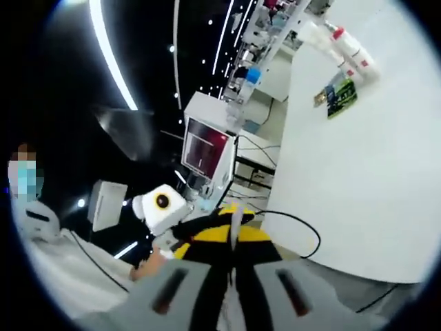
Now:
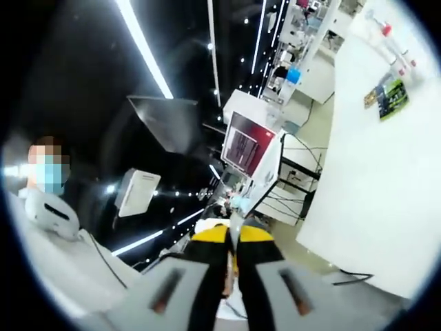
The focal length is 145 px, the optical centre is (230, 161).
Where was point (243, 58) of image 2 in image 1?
[204, 60]
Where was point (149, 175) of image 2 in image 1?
[116, 185]
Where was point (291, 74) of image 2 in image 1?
[251, 74]
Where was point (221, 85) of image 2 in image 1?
[182, 88]
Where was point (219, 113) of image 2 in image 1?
[180, 116]
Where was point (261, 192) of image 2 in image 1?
[220, 193]
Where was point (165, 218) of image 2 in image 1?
[137, 228]
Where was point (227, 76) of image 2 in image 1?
[188, 78]
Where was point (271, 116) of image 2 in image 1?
[232, 117]
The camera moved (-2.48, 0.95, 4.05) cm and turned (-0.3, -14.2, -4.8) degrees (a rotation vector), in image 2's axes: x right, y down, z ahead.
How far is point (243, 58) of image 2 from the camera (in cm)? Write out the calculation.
Match in image 1: (204, 60)
Lens distortion: too large to triangulate
Depth ≈ 400.0 cm
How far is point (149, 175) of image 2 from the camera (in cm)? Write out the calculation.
Match in image 1: (116, 185)
Lens distortion: too large to triangulate
Depth ≈ 243.3 cm
